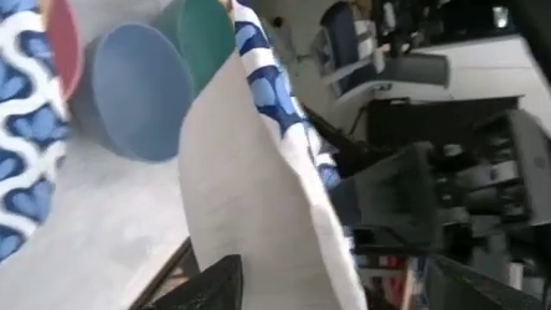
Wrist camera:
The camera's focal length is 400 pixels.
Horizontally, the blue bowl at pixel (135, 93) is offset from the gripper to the left.
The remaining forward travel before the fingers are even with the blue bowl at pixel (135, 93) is 38.8 cm.
